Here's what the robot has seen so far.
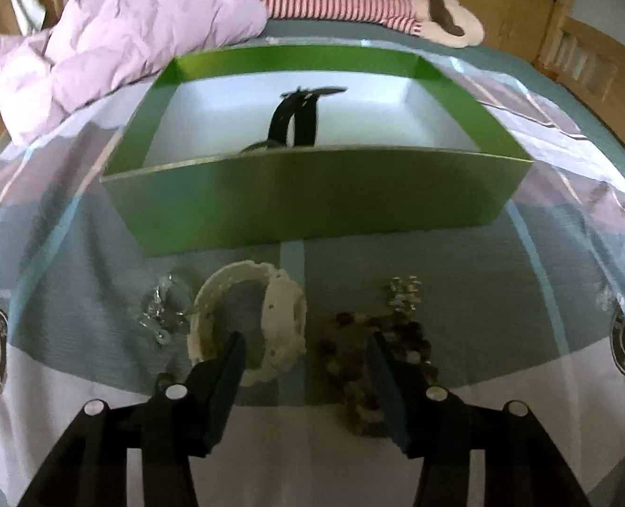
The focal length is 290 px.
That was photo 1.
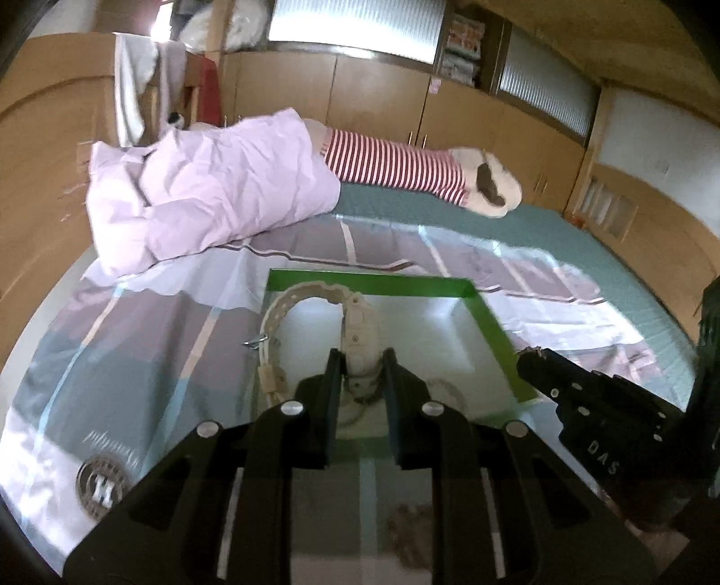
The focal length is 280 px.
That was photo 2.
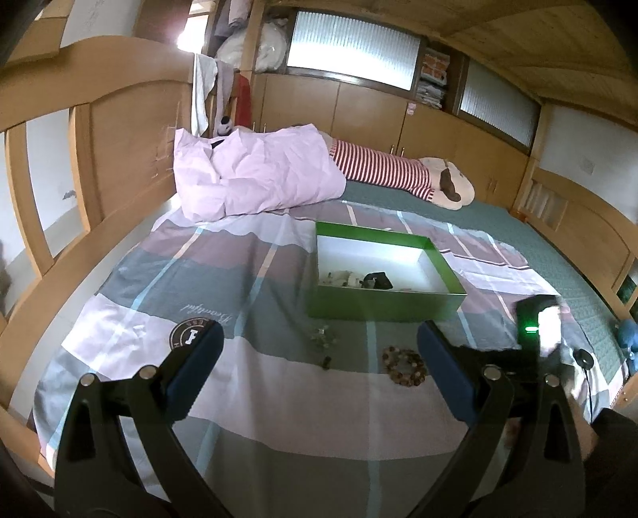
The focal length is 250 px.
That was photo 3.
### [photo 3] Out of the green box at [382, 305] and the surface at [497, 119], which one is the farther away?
The surface at [497, 119]

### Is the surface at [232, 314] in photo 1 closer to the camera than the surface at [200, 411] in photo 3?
Yes

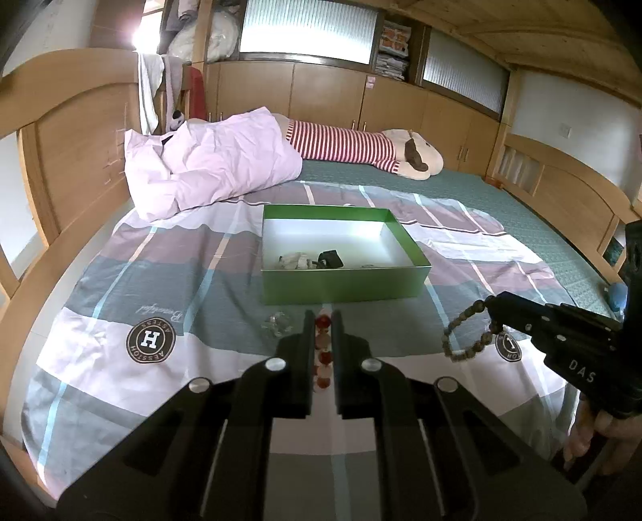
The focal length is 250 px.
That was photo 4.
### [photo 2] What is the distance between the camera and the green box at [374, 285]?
35.5 centimetres

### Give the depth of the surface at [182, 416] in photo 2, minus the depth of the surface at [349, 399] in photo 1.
8.1 centimetres

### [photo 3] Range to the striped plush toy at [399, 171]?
106.5 centimetres

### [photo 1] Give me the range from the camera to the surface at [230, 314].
15.6 centimetres

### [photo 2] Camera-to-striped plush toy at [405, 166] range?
86.5 centimetres

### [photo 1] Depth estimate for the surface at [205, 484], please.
10.1 centimetres

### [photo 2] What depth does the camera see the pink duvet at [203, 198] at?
41.1 centimetres

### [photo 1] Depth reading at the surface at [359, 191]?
15.8 centimetres

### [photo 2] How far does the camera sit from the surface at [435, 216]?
75.4 centimetres

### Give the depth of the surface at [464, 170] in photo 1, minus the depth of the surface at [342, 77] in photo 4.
-87.4 centimetres

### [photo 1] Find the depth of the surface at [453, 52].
59.1 centimetres

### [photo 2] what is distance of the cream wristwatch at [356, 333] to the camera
11.8 centimetres

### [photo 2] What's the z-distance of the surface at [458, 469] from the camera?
5.1 centimetres

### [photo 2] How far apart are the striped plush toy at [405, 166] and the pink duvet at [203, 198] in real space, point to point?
67.1 centimetres

